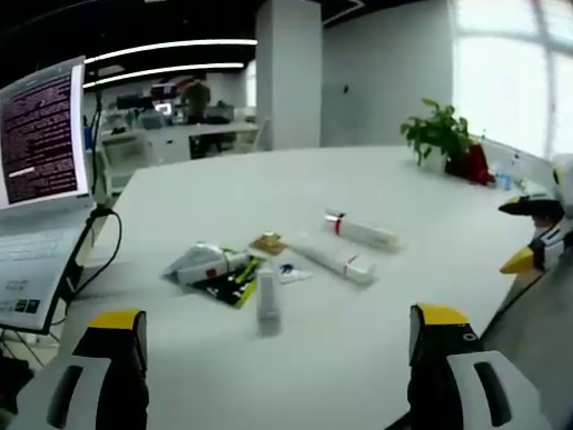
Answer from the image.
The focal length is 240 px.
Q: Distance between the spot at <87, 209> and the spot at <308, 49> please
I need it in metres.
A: I'd say 3.261 m.
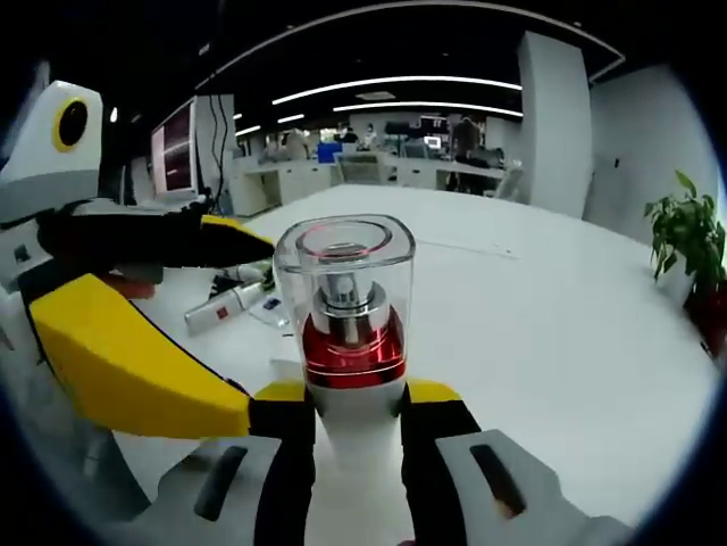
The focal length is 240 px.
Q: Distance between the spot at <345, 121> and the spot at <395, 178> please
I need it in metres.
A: I'd say 4.167 m.
